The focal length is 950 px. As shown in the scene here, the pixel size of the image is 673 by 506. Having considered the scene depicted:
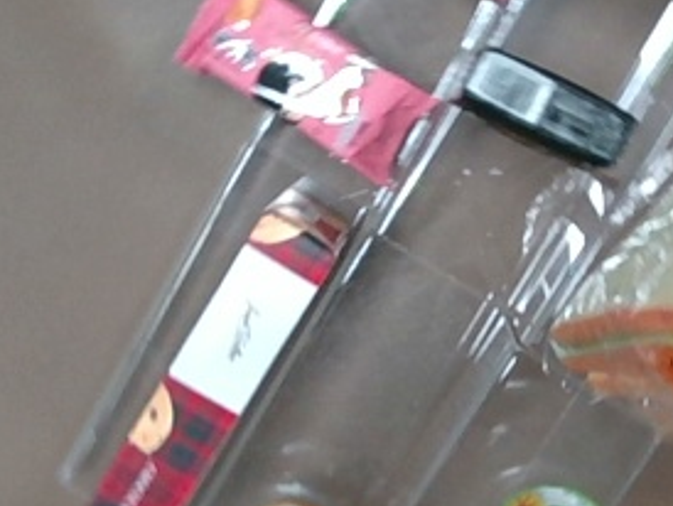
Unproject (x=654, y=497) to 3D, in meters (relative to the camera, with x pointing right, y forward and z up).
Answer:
(0.194, 0.553, -0.150)

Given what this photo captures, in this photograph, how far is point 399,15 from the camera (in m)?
0.528

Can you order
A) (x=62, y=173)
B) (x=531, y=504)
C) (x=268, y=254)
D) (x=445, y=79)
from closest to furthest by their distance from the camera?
(x=531, y=504) < (x=268, y=254) < (x=445, y=79) < (x=62, y=173)

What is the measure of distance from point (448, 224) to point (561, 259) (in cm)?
6.8

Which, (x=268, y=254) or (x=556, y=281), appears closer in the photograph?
(x=268, y=254)

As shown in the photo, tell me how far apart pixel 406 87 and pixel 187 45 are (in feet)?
0.362

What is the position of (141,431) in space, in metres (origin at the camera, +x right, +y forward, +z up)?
(-0.092, 0.466, -0.086)

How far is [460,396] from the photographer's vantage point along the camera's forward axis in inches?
21.78

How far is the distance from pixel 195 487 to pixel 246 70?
0.206m

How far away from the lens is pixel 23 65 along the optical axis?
0.559m

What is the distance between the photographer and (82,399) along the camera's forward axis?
0.584 m

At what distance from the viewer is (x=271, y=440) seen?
22.49 inches

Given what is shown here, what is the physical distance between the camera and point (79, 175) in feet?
1.852

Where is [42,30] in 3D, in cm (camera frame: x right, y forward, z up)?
(-16.1, 55.5, 12.3)

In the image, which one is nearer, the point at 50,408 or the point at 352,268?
the point at 352,268

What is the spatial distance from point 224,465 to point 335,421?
7.2 cm

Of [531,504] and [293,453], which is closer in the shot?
[531,504]

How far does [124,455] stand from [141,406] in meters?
0.111

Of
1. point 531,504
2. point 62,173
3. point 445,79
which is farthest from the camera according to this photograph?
point 62,173

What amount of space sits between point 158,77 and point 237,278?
0.160 metres

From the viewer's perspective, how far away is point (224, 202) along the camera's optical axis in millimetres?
556

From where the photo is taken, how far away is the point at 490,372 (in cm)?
54.9

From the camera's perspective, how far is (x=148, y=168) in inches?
22.01
